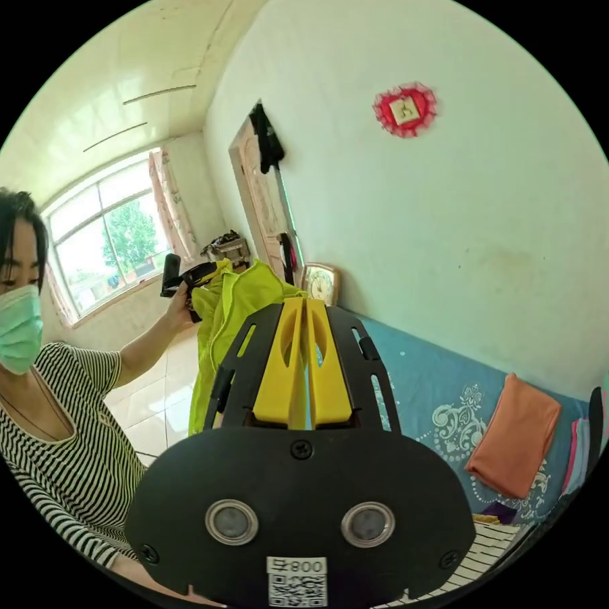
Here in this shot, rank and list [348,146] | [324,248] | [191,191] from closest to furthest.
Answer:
[348,146], [324,248], [191,191]

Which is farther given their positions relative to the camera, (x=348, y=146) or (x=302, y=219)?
(x=302, y=219)

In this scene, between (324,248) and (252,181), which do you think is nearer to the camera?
(324,248)

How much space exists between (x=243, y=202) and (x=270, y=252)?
831 millimetres

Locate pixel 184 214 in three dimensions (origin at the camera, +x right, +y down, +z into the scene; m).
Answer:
(-2.312, -1.742, 2.992)

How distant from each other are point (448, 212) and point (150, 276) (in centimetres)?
460.9

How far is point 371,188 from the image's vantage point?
834 millimetres

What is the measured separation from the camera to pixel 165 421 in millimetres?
1711

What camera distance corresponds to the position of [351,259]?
46.40 inches

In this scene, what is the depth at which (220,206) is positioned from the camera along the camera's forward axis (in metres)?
3.288

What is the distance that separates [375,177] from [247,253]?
7.723ft

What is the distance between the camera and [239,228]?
2.836m

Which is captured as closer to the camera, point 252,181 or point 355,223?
point 355,223

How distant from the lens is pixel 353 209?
99.2 cm

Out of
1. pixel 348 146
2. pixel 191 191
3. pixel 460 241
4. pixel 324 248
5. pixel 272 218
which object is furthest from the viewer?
pixel 191 191

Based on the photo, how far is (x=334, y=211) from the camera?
1.114 metres

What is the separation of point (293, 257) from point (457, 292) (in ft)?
4.413

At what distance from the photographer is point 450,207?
0.570 metres

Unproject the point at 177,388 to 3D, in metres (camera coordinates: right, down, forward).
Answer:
(-1.831, 1.205, 2.203)

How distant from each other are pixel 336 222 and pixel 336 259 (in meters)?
0.257

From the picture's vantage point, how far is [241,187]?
2.218 meters

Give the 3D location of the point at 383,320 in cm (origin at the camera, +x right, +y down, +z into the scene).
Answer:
(50.6, 9.8, 115.3)

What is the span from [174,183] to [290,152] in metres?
3.054
